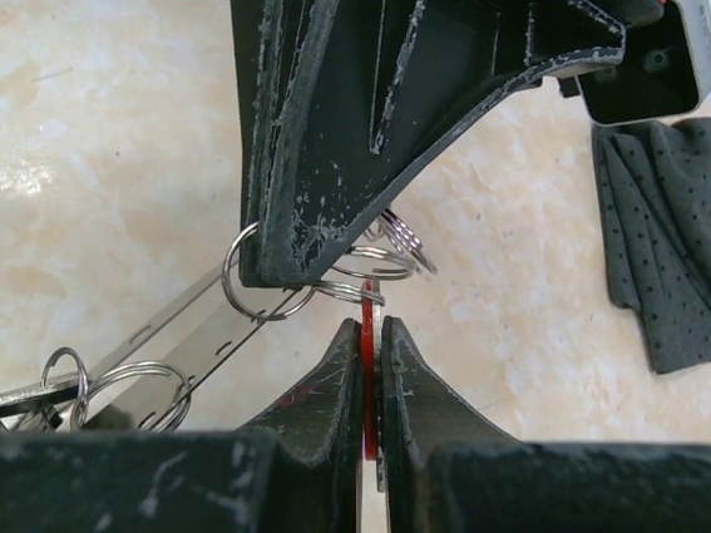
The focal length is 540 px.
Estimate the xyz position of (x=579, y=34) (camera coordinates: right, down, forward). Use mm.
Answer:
(59, -61, 138)

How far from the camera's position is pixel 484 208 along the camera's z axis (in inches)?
14.81

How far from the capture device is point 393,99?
0.112 m

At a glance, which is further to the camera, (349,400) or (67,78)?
(67,78)

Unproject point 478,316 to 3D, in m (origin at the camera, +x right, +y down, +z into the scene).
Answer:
(0.079, 0.032, 0.344)

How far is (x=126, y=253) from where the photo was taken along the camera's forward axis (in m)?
0.264

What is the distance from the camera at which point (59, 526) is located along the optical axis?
3.1 cm

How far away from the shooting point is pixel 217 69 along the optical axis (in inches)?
12.49

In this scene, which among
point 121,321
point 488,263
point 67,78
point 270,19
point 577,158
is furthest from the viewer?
point 577,158

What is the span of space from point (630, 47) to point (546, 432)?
245 mm

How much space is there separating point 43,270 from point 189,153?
92 mm

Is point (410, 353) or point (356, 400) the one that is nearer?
point (356, 400)

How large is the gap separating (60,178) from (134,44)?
0.090 metres

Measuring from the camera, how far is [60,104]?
0.897 ft

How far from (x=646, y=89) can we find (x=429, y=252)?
178 millimetres

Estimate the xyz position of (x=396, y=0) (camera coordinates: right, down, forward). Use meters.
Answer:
(0.009, -0.054, 0.108)

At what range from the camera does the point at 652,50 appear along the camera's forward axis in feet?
0.560

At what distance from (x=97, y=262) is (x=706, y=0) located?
26.2cm

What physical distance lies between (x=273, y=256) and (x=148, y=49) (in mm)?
248

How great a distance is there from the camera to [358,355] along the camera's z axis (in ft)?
0.374

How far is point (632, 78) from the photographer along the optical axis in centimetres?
18.2

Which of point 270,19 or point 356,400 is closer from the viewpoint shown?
point 356,400

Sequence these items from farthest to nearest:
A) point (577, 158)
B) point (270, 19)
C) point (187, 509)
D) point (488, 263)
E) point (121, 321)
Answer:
1. point (577, 158)
2. point (488, 263)
3. point (121, 321)
4. point (270, 19)
5. point (187, 509)
